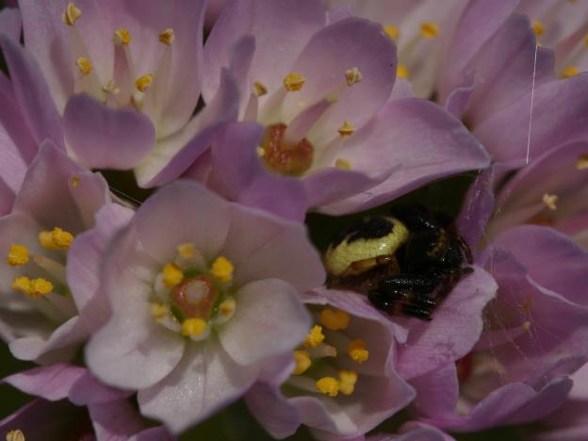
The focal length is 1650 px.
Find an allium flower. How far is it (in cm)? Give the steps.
Location: (201, 302)
Edges: (138, 401), (280, 194)
Span in pixels = √((280 − 138)² + (401 − 194)²) = 251 px
Real span ≈ 1.1 cm
Depth = focal length × real span ÷ span in pixels = 1650 × 1.1 ÷ 251 = 7.2 cm
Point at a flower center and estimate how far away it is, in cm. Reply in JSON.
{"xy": [285, 152], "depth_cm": 8.2}
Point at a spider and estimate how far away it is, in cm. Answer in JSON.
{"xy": [400, 260], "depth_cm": 7.8}
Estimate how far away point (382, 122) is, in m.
0.080
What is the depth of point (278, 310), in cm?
7.4
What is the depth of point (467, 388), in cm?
8.4
